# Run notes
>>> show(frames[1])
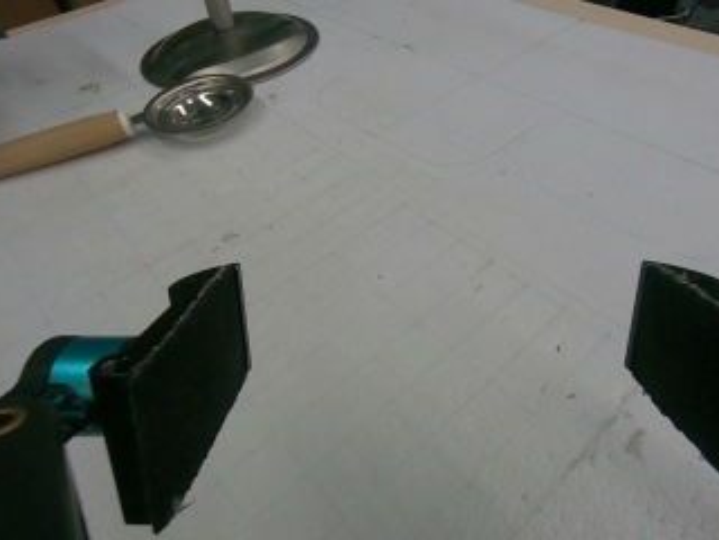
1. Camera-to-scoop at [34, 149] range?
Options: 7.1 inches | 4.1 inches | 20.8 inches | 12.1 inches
12.1 inches
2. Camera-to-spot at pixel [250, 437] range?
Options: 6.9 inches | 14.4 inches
6.9 inches
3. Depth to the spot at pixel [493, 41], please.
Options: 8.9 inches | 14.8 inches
14.8 inches
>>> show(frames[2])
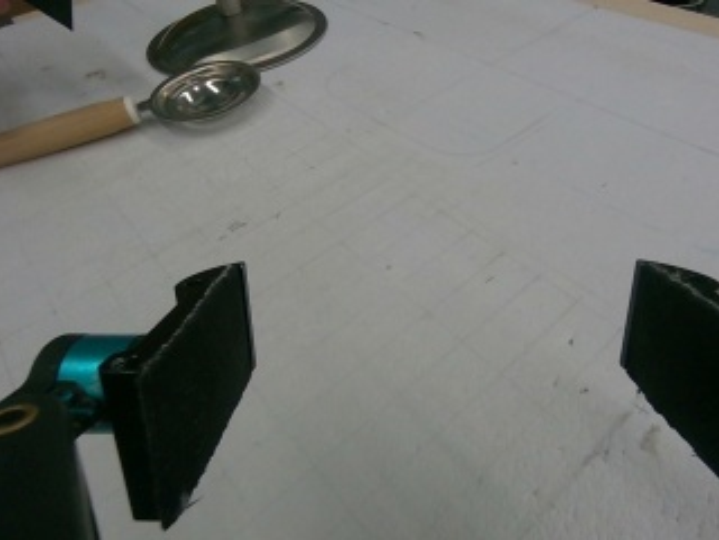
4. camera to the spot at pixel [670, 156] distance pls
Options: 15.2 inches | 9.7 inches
9.7 inches
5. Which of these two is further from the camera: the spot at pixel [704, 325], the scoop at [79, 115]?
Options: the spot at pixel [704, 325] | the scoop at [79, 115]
the scoop at [79, 115]
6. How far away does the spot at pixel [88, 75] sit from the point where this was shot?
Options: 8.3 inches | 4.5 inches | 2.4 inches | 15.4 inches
15.4 inches
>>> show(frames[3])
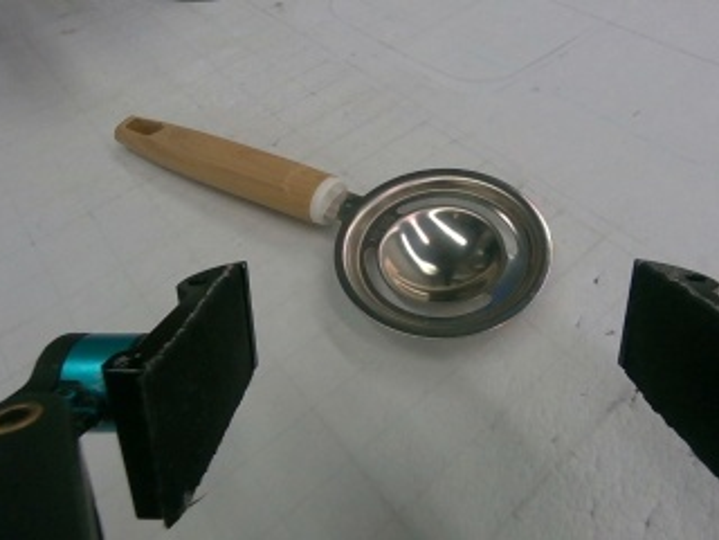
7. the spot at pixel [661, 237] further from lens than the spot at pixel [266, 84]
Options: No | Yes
No
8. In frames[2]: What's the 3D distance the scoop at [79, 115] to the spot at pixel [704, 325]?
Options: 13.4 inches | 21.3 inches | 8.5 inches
13.4 inches
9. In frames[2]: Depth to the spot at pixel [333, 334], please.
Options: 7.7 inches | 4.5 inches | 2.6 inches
7.7 inches
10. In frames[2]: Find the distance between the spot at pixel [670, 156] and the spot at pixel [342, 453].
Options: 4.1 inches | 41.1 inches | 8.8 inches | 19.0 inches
8.8 inches
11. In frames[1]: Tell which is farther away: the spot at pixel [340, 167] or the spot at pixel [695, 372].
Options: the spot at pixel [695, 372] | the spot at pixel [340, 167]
the spot at pixel [340, 167]
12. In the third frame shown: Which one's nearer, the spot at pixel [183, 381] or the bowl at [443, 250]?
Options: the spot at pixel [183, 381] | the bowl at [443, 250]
the spot at pixel [183, 381]
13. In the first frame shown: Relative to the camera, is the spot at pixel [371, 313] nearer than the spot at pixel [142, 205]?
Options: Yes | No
Yes
